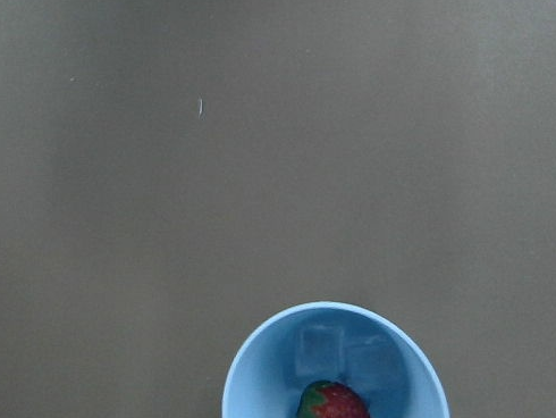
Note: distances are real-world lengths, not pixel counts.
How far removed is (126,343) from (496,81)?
237mm

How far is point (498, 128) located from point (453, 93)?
0.093 ft

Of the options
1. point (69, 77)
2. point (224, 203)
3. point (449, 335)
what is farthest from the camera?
point (69, 77)

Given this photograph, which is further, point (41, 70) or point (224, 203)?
point (41, 70)

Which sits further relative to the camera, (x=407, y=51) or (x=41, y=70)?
(x=41, y=70)

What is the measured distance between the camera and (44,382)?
289mm

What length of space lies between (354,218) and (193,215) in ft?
0.283

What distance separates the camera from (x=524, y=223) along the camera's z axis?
25.9 cm

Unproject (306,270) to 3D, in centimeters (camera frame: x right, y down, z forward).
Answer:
(1.5, 3.2, 27.3)

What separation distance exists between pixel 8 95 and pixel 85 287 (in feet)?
0.415

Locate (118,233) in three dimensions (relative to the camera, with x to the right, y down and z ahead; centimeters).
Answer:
(-8.9, 1.4, 29.1)

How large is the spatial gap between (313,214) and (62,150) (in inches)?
5.92

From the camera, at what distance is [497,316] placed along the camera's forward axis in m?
0.257

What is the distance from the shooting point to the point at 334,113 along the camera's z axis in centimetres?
27.8

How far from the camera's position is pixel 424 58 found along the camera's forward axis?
273 mm

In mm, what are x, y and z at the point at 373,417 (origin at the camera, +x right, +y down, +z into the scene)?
(44, 96, 250)

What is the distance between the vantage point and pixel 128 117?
29.6 cm

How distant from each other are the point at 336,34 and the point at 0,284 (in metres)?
0.236

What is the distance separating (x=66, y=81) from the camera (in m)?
0.304

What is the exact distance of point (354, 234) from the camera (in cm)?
27.1

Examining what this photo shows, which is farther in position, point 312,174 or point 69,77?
point 69,77

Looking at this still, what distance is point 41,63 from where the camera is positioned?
1.010ft

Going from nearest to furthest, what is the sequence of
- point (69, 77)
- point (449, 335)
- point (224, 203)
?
1. point (449, 335)
2. point (224, 203)
3. point (69, 77)
